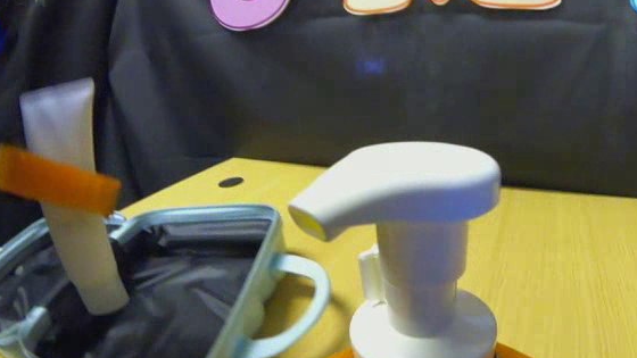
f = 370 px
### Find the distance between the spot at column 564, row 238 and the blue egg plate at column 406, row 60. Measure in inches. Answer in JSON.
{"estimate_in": null}

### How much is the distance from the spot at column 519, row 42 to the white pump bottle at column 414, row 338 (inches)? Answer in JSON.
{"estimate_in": 22.0}

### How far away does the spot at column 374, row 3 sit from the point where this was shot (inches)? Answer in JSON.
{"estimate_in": 22.1}

